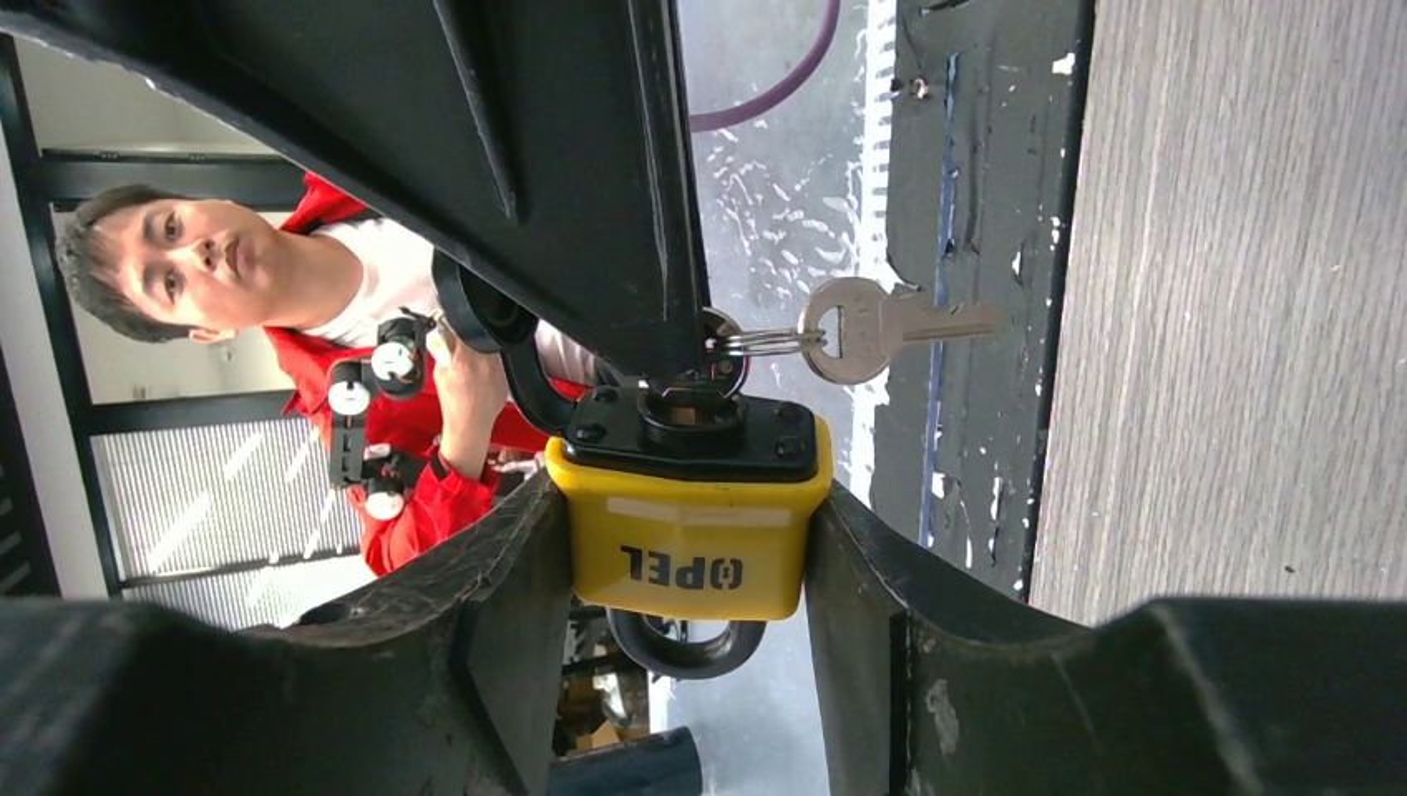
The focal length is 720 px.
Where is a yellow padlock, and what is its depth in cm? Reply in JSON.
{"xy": [686, 546], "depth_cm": 12.3}
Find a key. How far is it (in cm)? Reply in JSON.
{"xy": [896, 319], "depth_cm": 12.6}
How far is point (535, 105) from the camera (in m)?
0.091
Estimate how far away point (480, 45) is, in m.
0.085
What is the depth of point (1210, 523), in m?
0.213
